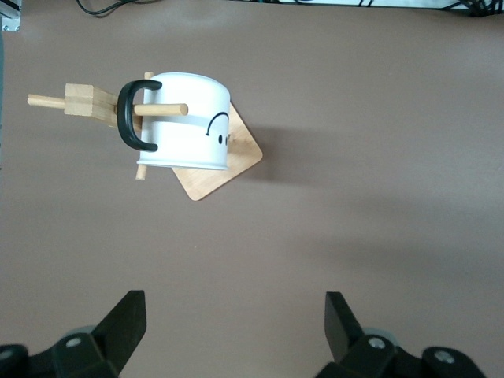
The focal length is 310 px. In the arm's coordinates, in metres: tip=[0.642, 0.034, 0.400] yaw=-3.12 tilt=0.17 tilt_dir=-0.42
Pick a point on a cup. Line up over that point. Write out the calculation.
Cup: at (191, 141)
Going straight down, the gripper lands at: (283, 222)
Gap right in the picture ≈ -0.065 m
Gap up in the picture ≈ 0.109 m
Picture right, in the arm's axes = (cos(yaw), sin(yaw)) = (cos(-3.12), sin(-3.12)) = (-1.000, -0.022)
Picture up, in the arm's axes = (-sin(yaw), cos(yaw)) = (0.022, -1.000)
Move = gap right × picture right + gap up × picture up = -0.065 × (-1.000, -0.022) + 0.109 × (0.022, -1.000) = (0.067, -0.108) m
Target = tip + move = (0.642, 0.034) + (0.067, -0.108) = (0.709, -0.074) m
Distance to move = √(0.067² + (-0.108)²) = 0.127 m
Lined up to begin with (within 0.02 m)? 0.127 ≥ 0.02, so no
